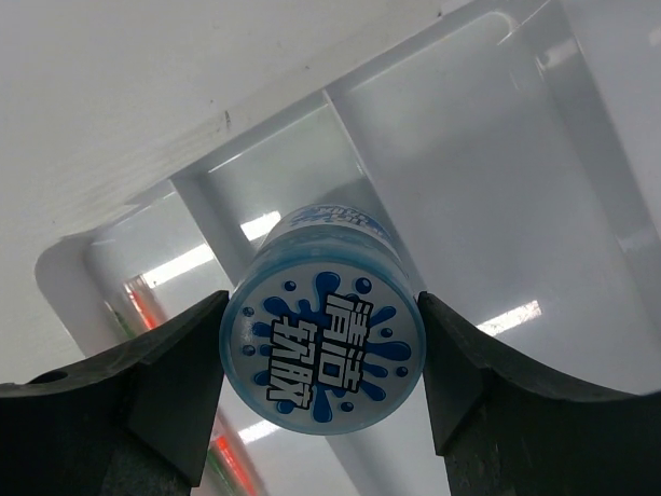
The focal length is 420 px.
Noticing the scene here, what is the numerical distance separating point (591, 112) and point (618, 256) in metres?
0.08

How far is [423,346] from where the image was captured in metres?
0.13

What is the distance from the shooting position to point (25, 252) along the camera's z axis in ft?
0.76

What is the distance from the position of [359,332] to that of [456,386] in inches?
1.57

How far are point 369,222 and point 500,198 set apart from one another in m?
0.09

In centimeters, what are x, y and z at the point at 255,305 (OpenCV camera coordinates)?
(-2.3, 1.7, 12.8)

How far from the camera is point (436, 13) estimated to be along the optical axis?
8.07 inches

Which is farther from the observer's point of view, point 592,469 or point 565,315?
point 565,315

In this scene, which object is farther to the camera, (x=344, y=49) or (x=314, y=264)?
(x=344, y=49)

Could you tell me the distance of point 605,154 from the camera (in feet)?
0.69

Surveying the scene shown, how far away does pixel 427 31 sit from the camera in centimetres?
19.6

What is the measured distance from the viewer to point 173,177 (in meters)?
0.21

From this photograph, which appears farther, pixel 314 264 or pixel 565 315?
pixel 565 315

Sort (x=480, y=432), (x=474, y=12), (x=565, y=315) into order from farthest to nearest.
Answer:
1. (x=565, y=315)
2. (x=474, y=12)
3. (x=480, y=432)

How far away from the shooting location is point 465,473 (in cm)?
8.7

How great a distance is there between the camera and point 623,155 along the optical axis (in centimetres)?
21.1

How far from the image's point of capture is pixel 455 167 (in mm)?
215

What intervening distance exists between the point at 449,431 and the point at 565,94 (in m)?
0.18

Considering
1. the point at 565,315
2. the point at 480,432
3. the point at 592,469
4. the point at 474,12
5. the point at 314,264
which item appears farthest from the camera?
the point at 565,315

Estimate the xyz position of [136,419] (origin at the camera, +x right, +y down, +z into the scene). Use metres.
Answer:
(-0.036, 0.032, 0.079)

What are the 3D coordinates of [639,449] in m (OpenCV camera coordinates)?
(0.031, 0.020, 0.041)

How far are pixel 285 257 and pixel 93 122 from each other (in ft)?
0.53

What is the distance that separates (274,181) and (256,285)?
104 millimetres
